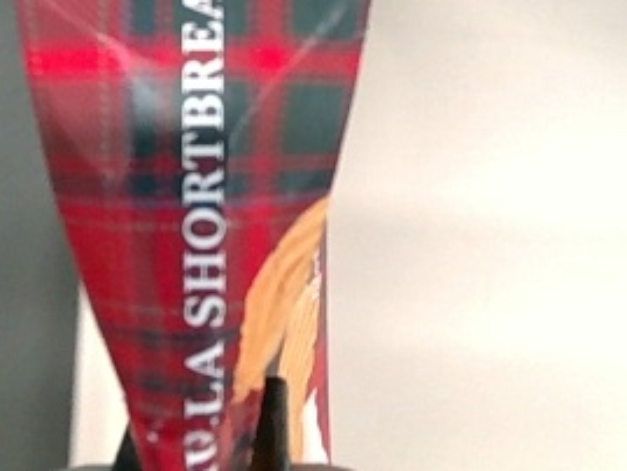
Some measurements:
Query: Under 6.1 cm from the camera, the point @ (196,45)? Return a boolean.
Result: false
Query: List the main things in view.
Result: shortbread package, dark gripper fingertips, pale surface, grey area
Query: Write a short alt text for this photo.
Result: A red tartan shortbread package is seen up close by a gripper, with a pale surface behind it.
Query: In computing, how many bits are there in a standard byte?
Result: eight
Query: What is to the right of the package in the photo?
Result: a plain cream-white surface
